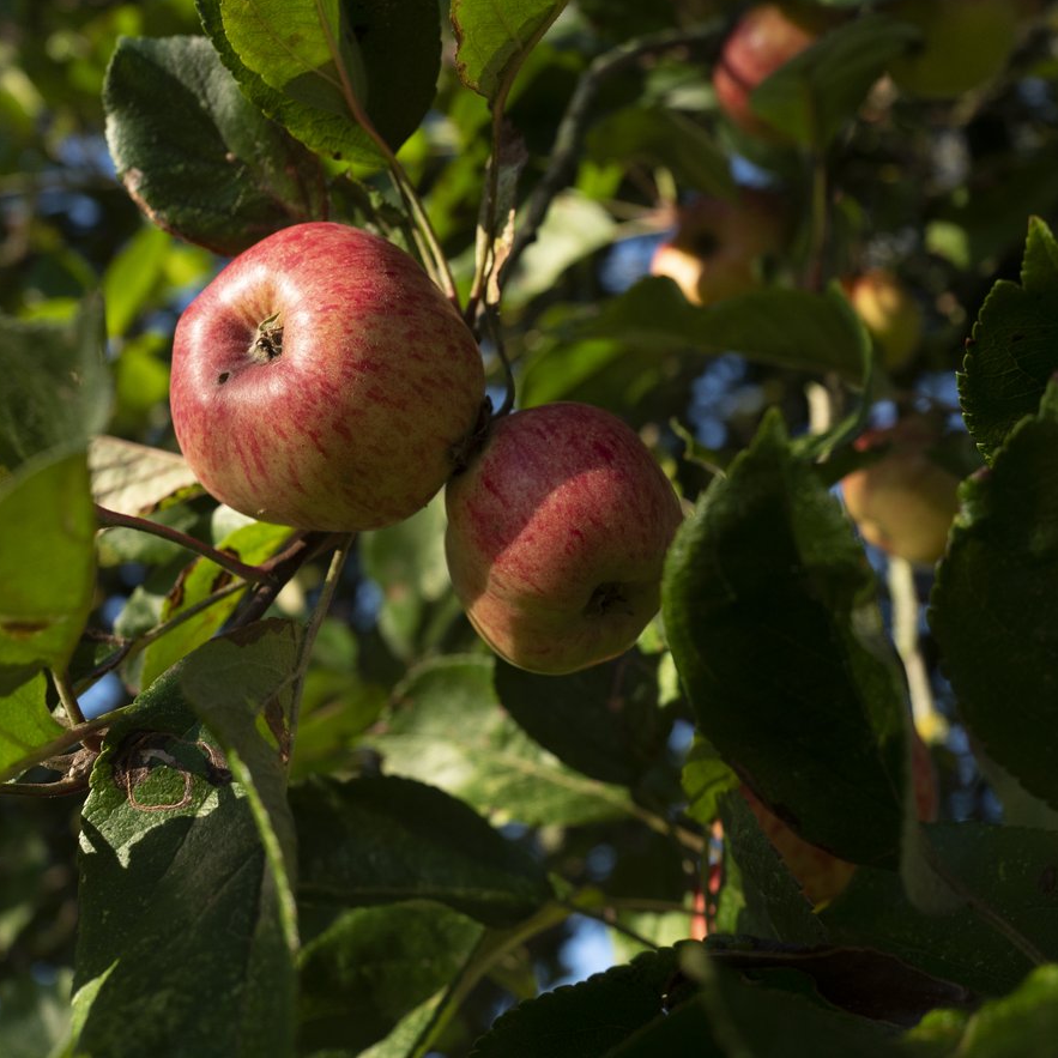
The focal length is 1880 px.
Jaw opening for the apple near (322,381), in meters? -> about 0.063 meters
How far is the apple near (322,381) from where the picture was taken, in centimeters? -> about 37.1 centimeters
